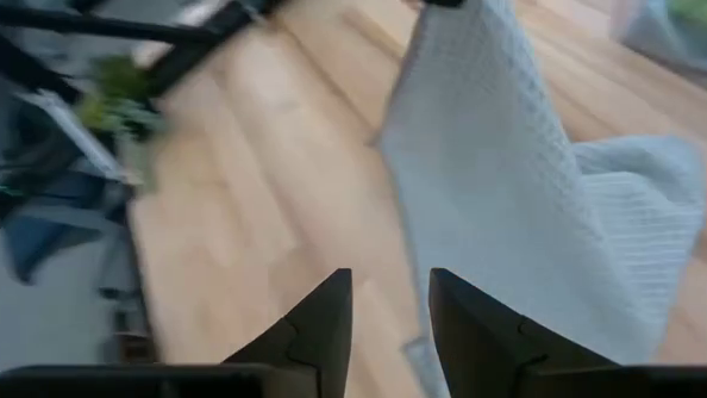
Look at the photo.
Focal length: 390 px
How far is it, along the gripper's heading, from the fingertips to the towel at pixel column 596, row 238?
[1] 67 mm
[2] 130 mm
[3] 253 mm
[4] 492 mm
2
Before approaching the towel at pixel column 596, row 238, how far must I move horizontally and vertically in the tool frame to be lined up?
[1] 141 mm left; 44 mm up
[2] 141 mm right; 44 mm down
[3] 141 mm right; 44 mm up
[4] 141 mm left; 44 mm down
2
